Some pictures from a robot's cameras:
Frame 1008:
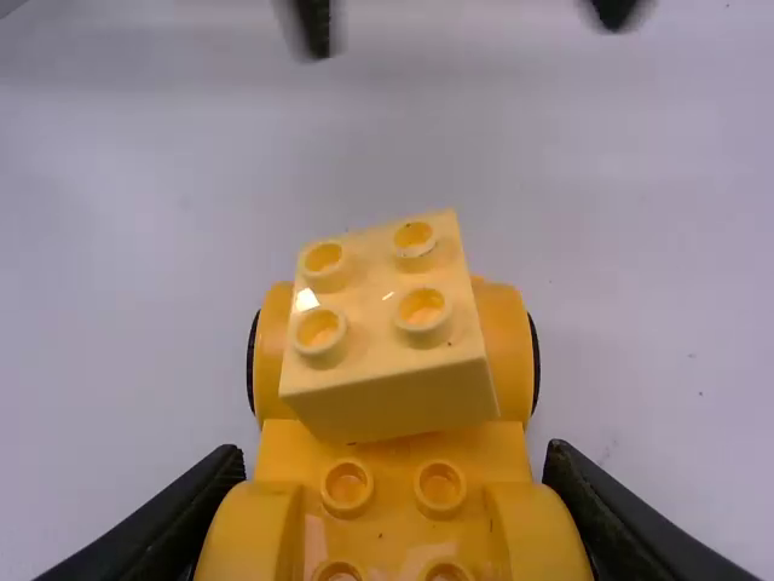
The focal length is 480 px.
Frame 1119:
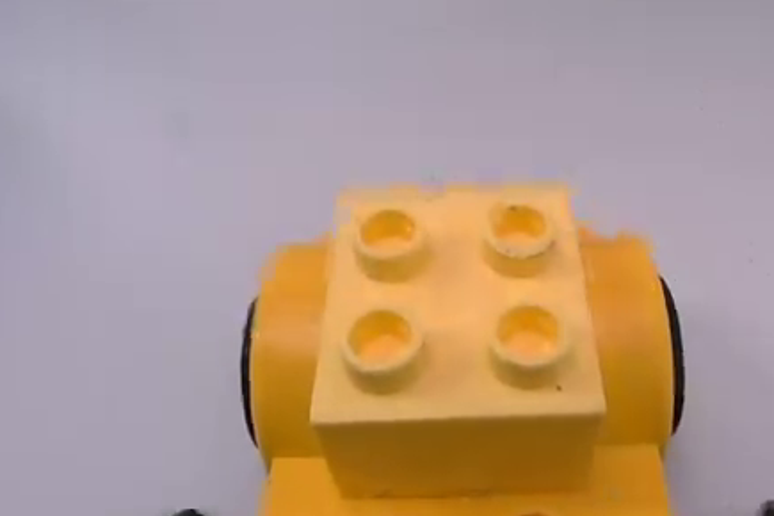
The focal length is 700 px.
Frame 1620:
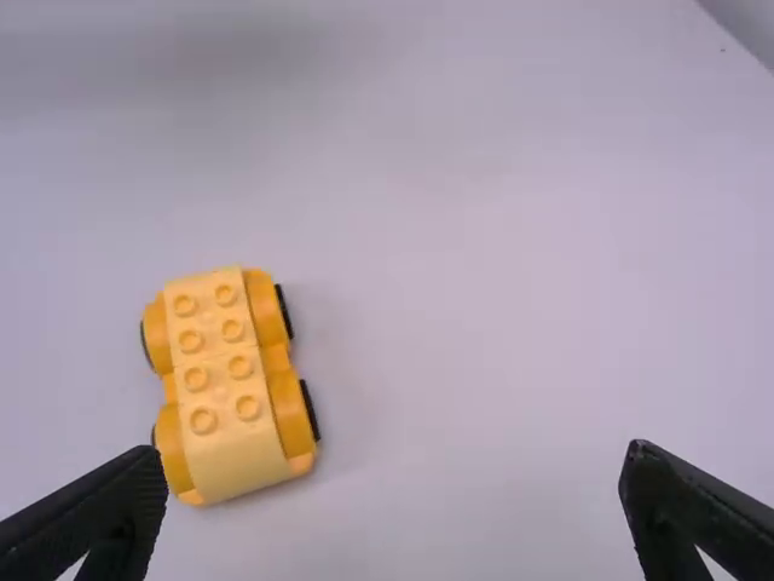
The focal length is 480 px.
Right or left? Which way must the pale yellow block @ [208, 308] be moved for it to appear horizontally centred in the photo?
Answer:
right
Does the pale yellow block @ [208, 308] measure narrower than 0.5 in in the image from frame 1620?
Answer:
Nope
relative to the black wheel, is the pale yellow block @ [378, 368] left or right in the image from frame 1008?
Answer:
right
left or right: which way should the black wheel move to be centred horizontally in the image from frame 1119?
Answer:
left
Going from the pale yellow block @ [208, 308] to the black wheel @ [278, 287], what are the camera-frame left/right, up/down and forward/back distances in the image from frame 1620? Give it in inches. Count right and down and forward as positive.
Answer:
[+0.8, -0.3, +1.1]
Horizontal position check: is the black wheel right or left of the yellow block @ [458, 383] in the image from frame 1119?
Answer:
right
